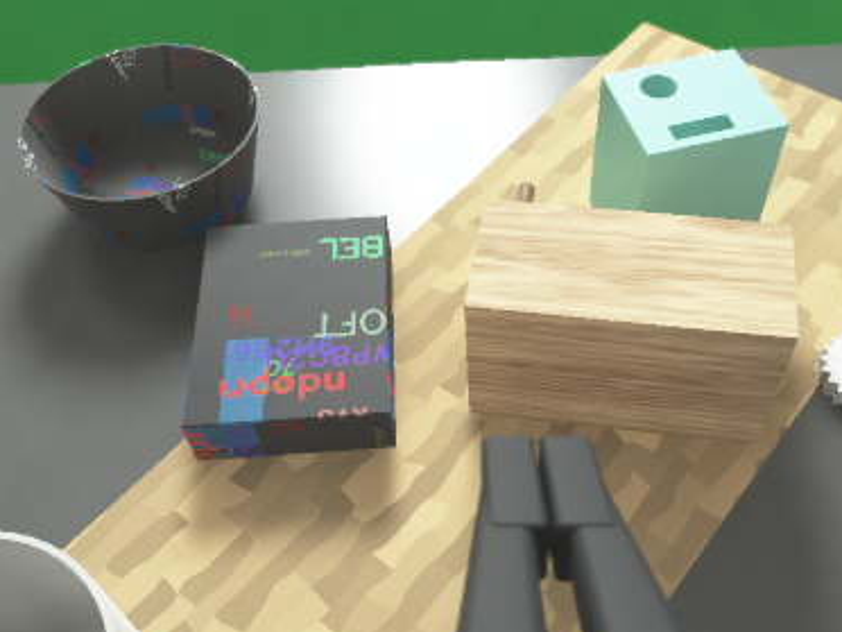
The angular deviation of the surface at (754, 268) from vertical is 90°.
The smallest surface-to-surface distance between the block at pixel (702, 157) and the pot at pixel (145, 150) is 0.166 m.
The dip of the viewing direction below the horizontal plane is 50°.
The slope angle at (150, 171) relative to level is 0°.
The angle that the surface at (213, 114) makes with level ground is 74°.
